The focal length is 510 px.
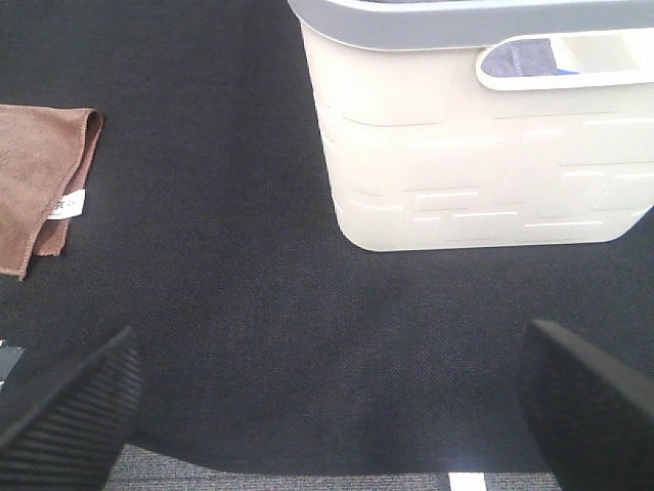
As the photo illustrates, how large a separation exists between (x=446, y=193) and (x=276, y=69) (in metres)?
0.264

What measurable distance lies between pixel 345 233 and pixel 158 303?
0.145 meters

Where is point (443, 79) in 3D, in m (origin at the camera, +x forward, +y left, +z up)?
(0.224, -0.051, 0.073)

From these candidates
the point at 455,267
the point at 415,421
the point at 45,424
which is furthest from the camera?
the point at 455,267

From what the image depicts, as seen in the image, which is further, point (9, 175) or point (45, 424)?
point (9, 175)

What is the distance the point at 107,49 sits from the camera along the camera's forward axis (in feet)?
1.692

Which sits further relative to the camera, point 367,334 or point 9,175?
point 9,175

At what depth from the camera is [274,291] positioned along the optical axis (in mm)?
374

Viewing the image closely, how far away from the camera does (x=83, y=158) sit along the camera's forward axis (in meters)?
0.441

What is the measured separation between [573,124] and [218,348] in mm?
255

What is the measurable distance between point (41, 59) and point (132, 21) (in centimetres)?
9.9

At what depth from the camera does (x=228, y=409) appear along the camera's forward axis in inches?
13.05

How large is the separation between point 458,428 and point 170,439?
0.582 ft

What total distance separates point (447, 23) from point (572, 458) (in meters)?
0.160

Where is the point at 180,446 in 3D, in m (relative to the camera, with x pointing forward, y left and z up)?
(0.321, 0.090, -0.123)

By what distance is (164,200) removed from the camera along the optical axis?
0.418 metres

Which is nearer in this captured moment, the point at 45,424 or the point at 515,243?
the point at 45,424

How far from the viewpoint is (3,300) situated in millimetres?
374

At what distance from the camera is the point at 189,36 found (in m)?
0.525

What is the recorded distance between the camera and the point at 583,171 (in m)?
0.292

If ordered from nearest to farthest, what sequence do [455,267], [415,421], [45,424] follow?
[45,424] < [415,421] < [455,267]

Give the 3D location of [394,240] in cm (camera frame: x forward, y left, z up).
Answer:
(37.1, -4.9, 0.4)

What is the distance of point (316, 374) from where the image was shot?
1.120ft
